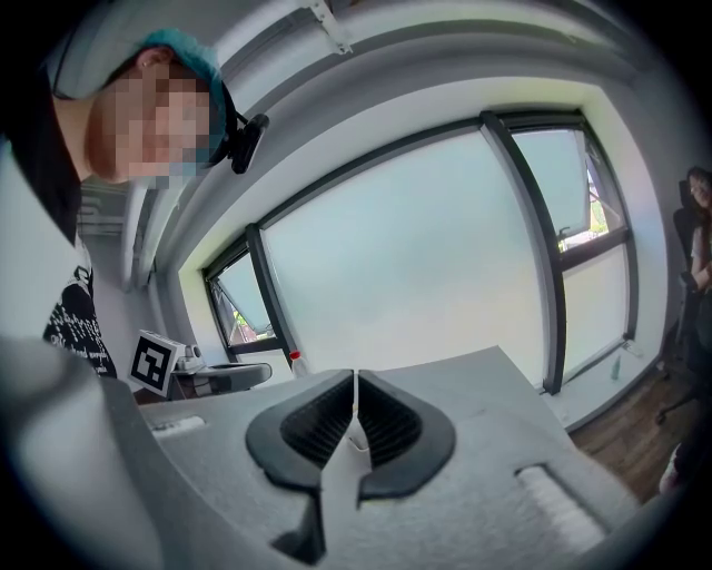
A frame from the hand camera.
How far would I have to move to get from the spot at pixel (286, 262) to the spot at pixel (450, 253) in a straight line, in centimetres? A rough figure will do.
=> 103 cm
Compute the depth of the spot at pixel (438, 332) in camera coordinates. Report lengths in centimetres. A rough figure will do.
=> 86 cm
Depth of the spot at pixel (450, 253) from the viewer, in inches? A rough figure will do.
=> 31 in
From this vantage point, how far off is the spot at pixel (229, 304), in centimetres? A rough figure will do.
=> 153 cm
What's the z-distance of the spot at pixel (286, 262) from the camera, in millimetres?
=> 1127 mm
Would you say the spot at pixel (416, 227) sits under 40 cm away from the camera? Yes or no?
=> No
